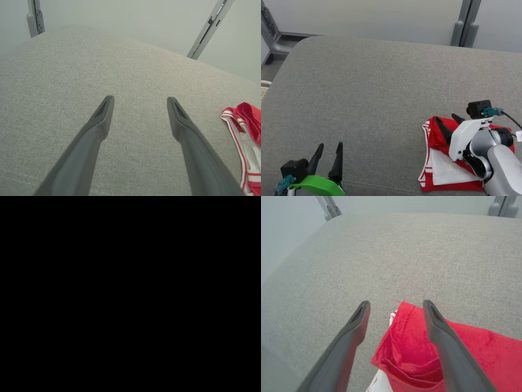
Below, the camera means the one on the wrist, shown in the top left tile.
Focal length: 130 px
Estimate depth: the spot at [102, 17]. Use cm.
79.0 cm
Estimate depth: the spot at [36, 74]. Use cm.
24.2 cm
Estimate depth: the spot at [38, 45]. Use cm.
31.7 cm
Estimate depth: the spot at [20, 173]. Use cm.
15.6 cm
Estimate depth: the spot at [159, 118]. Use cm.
23.9 cm
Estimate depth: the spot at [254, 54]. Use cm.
77.3 cm
